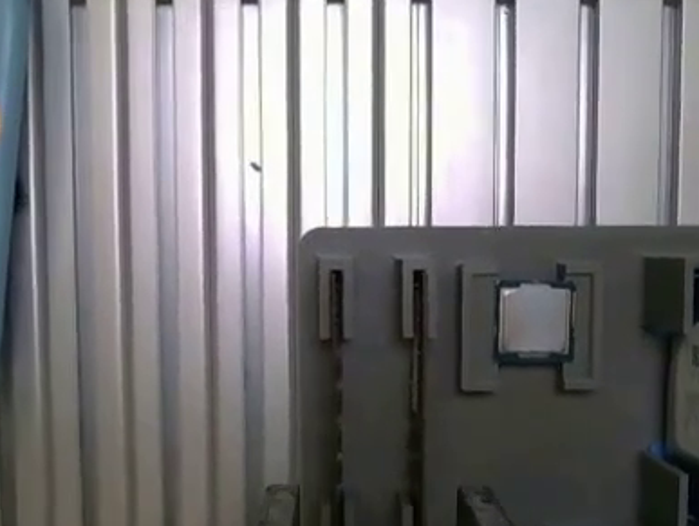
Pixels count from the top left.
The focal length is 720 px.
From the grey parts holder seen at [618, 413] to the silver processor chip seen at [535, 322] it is 63 millimeters.
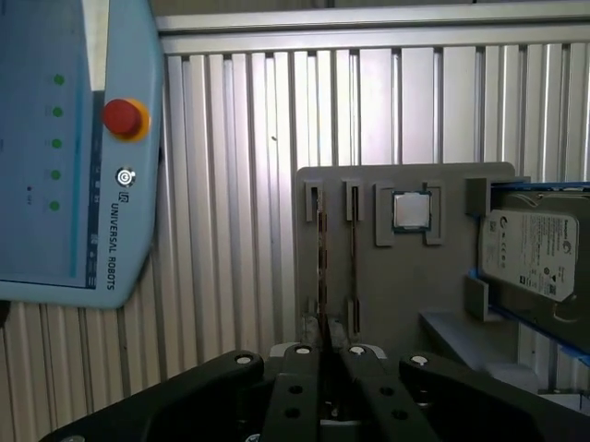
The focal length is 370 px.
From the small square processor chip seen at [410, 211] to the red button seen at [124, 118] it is 261 millimeters.
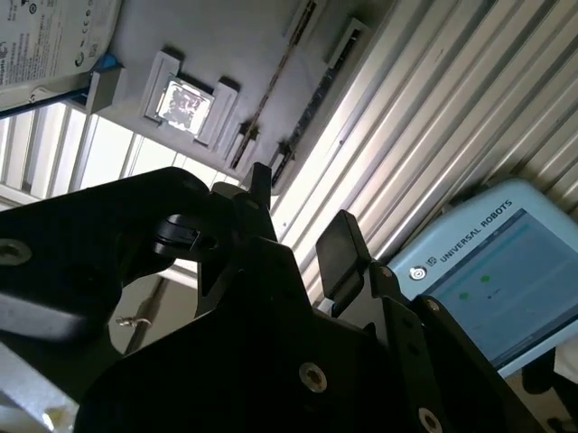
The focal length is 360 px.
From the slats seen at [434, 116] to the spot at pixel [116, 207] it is 287 millimeters.
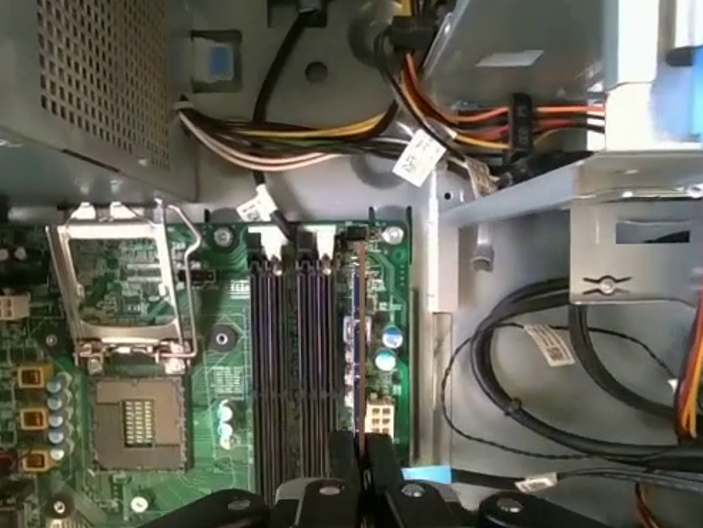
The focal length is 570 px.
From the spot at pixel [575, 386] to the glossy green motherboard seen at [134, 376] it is 196 millimeters.
